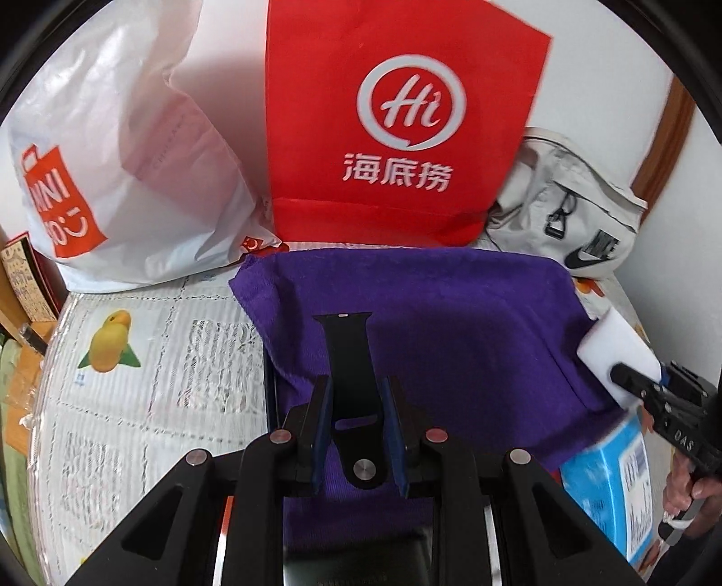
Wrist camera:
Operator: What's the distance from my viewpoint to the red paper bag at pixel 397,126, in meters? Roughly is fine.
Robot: 0.18
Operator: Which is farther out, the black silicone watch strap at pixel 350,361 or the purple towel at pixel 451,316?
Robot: purple towel
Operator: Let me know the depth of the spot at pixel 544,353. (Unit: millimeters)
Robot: 232
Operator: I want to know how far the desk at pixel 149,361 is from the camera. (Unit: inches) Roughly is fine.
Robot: 7
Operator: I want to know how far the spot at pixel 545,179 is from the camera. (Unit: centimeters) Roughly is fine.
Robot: 24
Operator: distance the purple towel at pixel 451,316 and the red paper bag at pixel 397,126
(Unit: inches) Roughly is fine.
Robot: 7
